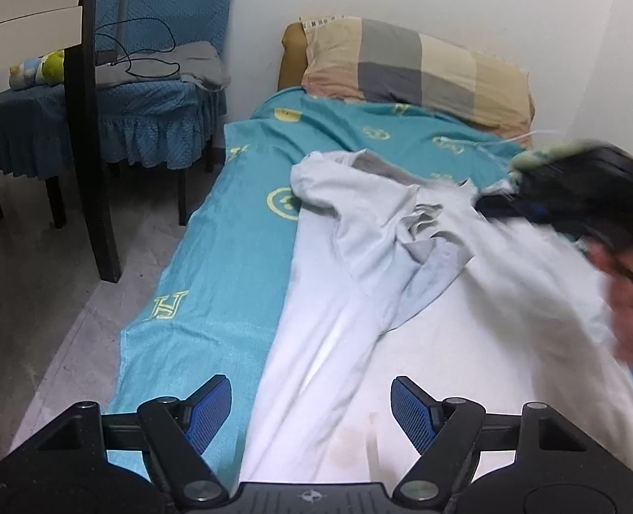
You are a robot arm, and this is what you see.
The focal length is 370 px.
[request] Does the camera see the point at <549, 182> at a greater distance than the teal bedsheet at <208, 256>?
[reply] No
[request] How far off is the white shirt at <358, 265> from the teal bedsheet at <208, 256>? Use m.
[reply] 0.152 metres
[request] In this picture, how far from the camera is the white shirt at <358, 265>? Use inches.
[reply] The camera is 13.4 inches from the white shirt at <358, 265>.
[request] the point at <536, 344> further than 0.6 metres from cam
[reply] No
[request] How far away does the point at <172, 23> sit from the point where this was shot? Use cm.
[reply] Looks like 98.3 centimetres.
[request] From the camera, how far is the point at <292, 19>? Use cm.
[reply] Looks like 105.3 centimetres.
